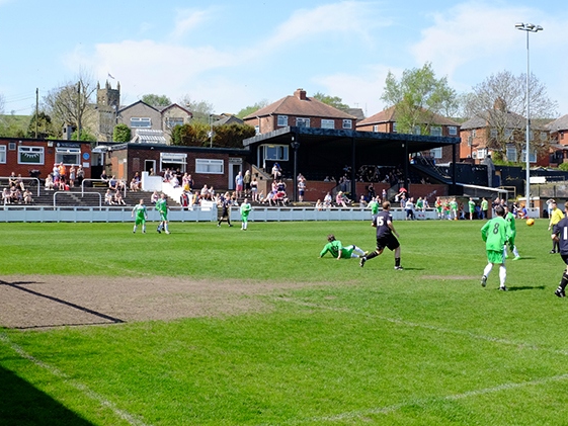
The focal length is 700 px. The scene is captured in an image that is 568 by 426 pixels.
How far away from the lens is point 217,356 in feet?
27.1

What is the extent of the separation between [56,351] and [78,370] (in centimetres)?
97

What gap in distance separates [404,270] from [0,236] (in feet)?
57.7

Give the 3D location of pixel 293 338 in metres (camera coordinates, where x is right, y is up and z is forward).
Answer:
(0.12, -1.66, 9.34)

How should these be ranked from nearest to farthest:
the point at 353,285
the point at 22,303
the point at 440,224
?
the point at 22,303
the point at 353,285
the point at 440,224

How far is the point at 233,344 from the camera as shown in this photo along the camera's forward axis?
8.90 metres

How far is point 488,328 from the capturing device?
33.3 feet

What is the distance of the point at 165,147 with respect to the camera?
5725 centimetres

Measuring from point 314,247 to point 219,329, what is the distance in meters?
14.9

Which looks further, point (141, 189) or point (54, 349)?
point (141, 189)

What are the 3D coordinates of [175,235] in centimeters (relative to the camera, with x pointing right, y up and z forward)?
(-470, -97, 3052)

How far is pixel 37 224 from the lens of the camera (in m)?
37.8

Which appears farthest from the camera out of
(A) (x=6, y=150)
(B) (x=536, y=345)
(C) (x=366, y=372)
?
(A) (x=6, y=150)

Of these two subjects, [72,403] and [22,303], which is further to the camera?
[22,303]

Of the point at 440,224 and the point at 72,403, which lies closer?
the point at 72,403

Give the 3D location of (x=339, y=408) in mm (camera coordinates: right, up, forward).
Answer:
(510, -1791, 6473)

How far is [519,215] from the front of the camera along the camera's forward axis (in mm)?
55805

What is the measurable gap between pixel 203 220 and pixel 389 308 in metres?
33.5

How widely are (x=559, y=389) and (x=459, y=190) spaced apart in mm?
60007

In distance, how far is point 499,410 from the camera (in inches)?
257

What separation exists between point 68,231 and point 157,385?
27210 mm

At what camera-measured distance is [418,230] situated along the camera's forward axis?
37.2 meters

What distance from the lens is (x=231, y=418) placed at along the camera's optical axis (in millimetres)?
6125
